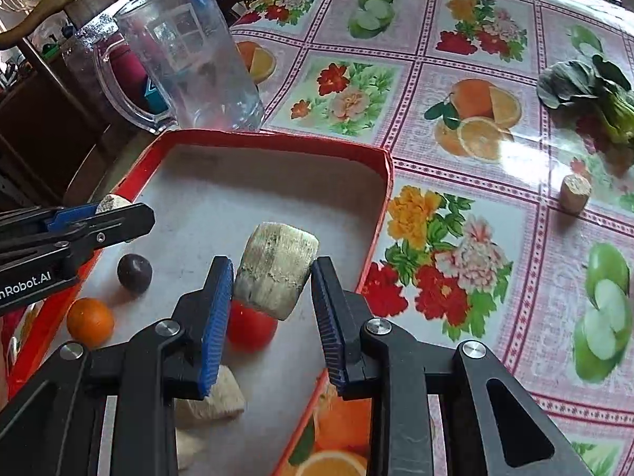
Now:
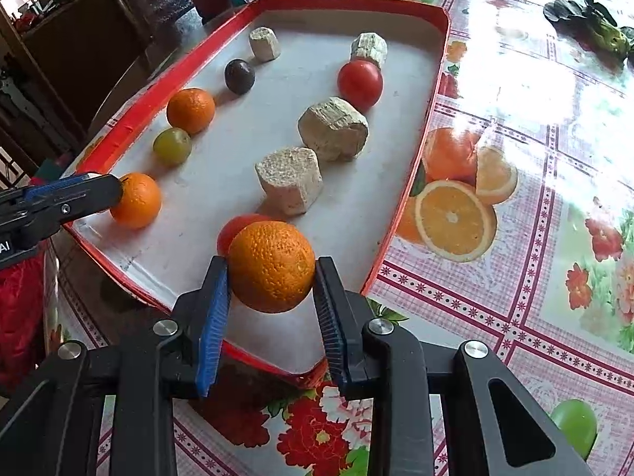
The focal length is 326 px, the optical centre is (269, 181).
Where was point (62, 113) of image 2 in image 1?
[39, 188]
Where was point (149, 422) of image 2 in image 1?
on the gripper
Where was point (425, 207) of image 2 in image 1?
out of view
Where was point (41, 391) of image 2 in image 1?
on the gripper
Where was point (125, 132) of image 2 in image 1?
[40, 332]
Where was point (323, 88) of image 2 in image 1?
hidden
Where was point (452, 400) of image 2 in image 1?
on the gripper
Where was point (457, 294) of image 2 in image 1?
out of view
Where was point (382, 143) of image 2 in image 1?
[270, 396]
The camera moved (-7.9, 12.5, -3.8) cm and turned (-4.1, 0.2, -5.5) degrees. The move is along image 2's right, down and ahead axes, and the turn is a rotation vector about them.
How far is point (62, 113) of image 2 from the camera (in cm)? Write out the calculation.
In image 1: (39, 188)
Lens distortion: too large to triangulate
Depth by eye ≈ 102.5 cm
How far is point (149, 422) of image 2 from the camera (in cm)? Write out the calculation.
In image 1: it moves with the camera, so can't triangulate
Depth by eye ≈ 4.7 cm
